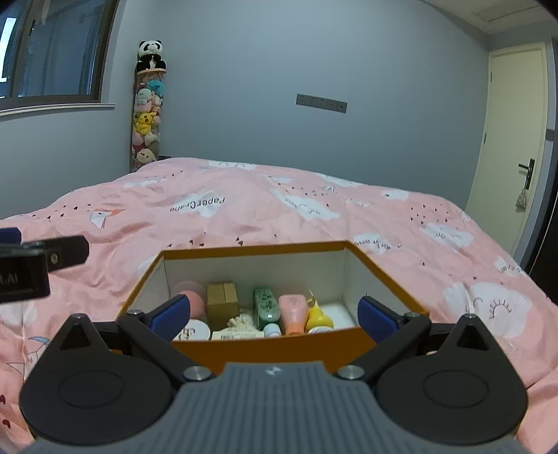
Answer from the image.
Q: Please tell me the depth of the pink tube at 294,312 as seen from the camera. I need it in m. Just the number.
A: 0.350
Q: Which is more close to camera, the brown carton at 222,303 or the pink patterned duvet at 244,216?
A: brown carton
Q: Estimate how far from the lens the green bottle at 266,305 is. I need it in m. Just the number.
A: 0.359
Q: How far is the green bottle at 266,305 away from the white round lid at 193,331, in m? Just the number.
A: 0.108
Q: From this vantage point, how far off is the spot at 330,87, in m? Just the number.
A: 1.901
